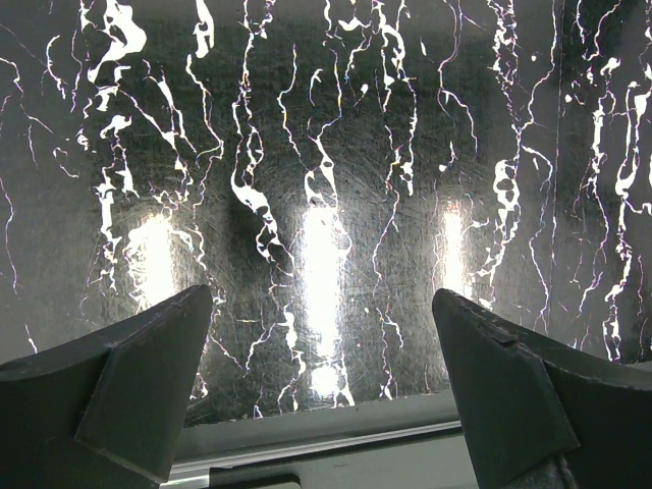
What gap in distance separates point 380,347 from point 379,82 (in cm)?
21.5

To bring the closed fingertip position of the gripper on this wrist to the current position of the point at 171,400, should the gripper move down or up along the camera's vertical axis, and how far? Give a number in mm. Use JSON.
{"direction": "down", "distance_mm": 24}

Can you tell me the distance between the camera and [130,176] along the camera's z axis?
277 mm

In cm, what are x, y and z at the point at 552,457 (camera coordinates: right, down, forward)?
(4.1, 3.9, 7.2)

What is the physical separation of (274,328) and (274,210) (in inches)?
3.63

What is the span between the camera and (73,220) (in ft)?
0.893

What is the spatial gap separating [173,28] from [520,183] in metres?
0.301

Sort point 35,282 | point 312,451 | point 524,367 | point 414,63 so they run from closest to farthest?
1. point 524,367
2. point 35,282
3. point 414,63
4. point 312,451

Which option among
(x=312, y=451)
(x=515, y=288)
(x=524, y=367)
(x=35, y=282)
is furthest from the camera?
(x=515, y=288)

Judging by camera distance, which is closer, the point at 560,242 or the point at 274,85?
the point at 274,85

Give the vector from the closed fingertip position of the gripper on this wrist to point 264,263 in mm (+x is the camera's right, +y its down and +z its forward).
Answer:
(-46, -8, 155)

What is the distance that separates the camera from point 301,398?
1.059 feet

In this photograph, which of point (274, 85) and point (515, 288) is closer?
point (274, 85)

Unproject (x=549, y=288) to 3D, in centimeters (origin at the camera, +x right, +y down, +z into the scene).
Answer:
(20.5, 3.8, 36.5)

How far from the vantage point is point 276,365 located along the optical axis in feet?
1.034

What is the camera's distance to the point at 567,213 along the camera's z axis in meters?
0.360

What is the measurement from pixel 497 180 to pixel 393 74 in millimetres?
126

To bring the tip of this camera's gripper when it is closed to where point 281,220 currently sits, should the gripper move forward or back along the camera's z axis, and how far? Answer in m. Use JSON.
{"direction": "forward", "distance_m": 0.155}

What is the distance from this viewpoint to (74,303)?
0.278 meters

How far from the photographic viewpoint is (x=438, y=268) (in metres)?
0.337

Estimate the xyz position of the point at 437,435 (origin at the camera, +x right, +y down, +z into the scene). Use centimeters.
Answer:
(9.9, 16.9, 35.6)

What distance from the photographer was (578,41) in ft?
1.128

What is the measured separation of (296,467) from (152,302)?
180 millimetres

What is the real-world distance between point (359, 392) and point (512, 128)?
0.261m

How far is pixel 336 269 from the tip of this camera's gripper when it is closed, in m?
0.169

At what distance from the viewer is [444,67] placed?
32.0cm
